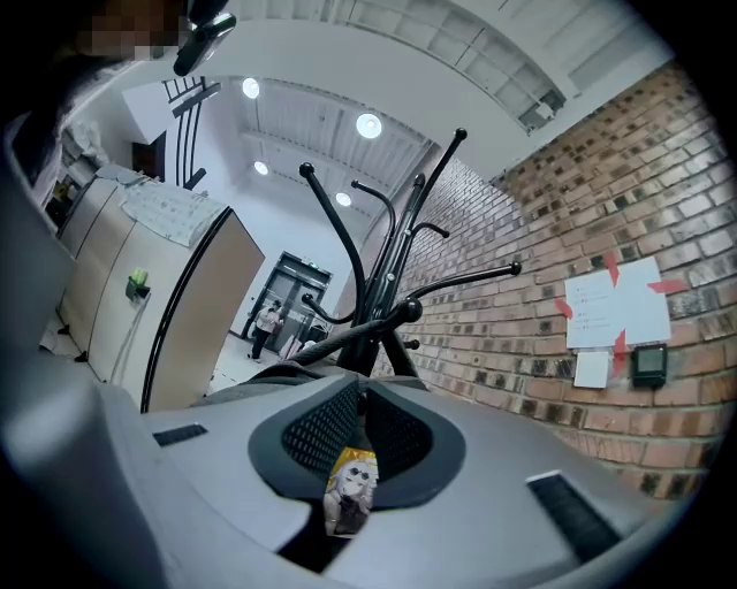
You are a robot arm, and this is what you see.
Is the spot at pixel (226, 273) at a shallower depth than the spot at pixel (320, 251)? Answer yes or no.
yes

Measure the spot at pixel (302, 148) to the spot at pixel (320, 251), straight line. A rough figure will do. Spell it out.
three hundred fifteen centimetres

Let me check the distance from the spot at pixel (357, 314) to the spot at pixel (519, 232). A rough figure will do. Spell it out.
eighty-one centimetres

The spot at pixel (489, 259) and the spot at pixel (343, 131): how much farther off is the second one? A rough figure will do. Spell it out.
two hundred sixty-six centimetres

Which one is closer to the lens, the spot at pixel (357, 314) or the spot at pixel (302, 148), in this image?
the spot at pixel (357, 314)

Report the depth value at the spot at pixel (519, 232). A rough figure will do. Spell it out.
fifty-nine centimetres

